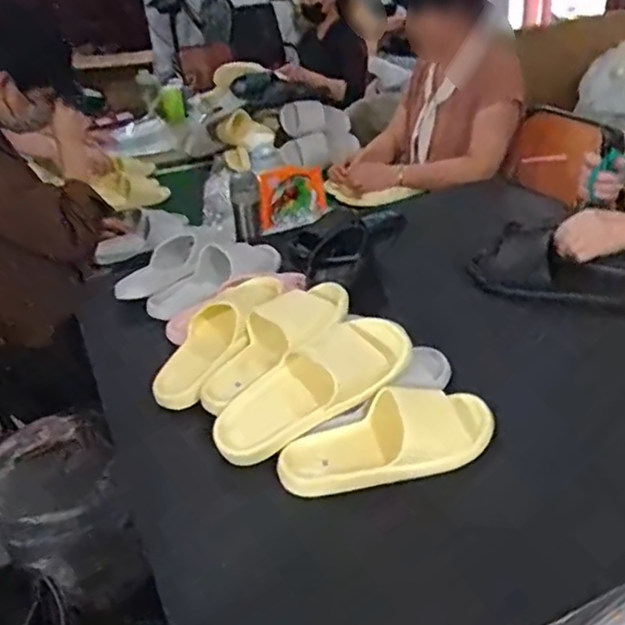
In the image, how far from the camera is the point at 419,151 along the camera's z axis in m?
2.049

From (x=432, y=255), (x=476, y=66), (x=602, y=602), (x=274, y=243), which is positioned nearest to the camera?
(x=602, y=602)

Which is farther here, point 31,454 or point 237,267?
point 237,267

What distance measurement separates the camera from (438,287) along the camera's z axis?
3.677 ft

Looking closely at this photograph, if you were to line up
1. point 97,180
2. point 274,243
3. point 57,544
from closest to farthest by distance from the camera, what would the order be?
point 57,544 → point 274,243 → point 97,180

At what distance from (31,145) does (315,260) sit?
3.836 ft

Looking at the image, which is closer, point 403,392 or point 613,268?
point 403,392

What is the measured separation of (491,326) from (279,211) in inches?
24.50

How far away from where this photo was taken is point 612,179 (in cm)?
114.3

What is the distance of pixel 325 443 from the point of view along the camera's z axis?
2.440 ft

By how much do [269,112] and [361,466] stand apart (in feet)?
6.191

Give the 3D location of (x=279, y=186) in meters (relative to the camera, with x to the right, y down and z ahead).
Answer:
(-0.075, -0.287, 1.470)

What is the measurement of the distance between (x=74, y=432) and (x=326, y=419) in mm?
530

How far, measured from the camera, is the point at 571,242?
1082mm

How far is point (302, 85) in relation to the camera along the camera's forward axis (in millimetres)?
2728

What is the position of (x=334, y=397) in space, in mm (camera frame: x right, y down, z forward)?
(25, 98, 745)

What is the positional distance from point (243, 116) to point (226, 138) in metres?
0.105

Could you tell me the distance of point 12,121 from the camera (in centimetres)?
124.4

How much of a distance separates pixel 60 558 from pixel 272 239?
717mm

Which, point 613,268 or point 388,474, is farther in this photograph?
point 613,268

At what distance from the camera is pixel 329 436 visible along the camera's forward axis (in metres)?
0.750

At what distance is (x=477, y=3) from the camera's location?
2119 mm

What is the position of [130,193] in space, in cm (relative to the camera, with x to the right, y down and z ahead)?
(-66.1, -43.2, 236.0)
